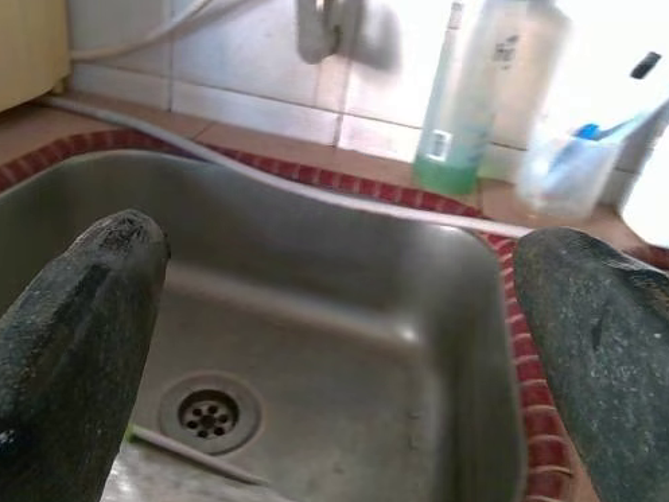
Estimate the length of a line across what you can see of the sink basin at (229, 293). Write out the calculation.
True size ~ 23.5 cm
Opposite edges: (168, 437), (275, 188)
Size in the image = sqrt((275 - 168)**2 + (437 - 188)**2) = 271 px
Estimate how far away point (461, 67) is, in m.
0.457
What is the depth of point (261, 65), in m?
0.563
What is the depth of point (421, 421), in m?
0.460
